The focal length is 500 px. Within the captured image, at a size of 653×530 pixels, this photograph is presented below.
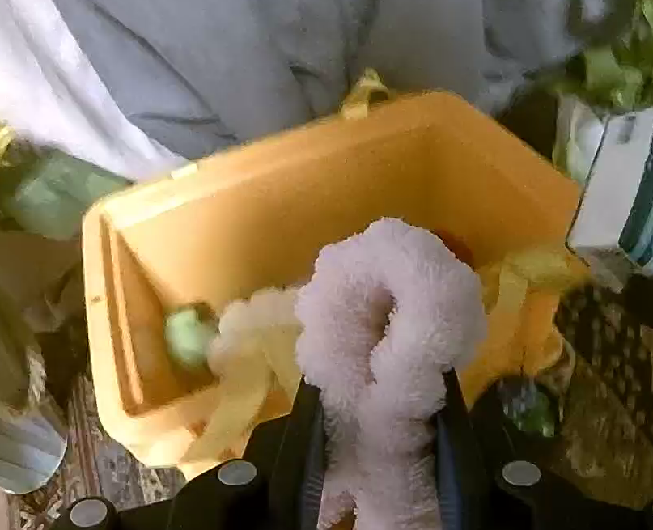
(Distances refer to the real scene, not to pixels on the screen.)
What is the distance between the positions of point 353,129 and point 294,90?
2.44 inches

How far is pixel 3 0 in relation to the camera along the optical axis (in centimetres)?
26.7

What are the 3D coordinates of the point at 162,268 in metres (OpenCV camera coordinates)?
(-0.126, 0.003, 0.366)

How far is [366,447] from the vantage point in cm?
9.6

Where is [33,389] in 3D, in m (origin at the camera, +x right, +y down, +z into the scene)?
(-0.206, 0.087, 0.296)

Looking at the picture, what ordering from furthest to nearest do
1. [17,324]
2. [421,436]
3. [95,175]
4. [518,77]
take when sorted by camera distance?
1. [518,77]
2. [95,175]
3. [17,324]
4. [421,436]

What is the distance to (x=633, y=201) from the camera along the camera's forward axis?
0.116 metres

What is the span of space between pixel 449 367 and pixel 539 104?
1.568ft

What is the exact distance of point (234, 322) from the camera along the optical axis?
0.338 m

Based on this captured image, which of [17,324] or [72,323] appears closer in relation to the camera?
[17,324]

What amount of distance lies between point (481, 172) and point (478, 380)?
148 mm

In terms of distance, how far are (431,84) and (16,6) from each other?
0.340 meters

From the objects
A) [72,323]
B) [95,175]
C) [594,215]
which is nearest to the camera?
[594,215]

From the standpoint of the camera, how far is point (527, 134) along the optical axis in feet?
1.614

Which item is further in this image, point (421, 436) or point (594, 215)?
point (594, 215)

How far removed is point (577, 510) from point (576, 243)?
3.50 inches

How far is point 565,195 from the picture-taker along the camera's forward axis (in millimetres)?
277

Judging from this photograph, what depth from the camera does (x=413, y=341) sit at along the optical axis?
0.315 ft

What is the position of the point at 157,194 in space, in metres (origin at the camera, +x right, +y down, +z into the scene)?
(-0.119, -0.048, 0.332)

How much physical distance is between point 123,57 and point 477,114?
294 mm

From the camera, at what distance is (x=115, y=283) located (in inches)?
11.30

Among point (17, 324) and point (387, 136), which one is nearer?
point (17, 324)

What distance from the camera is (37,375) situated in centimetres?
30.1
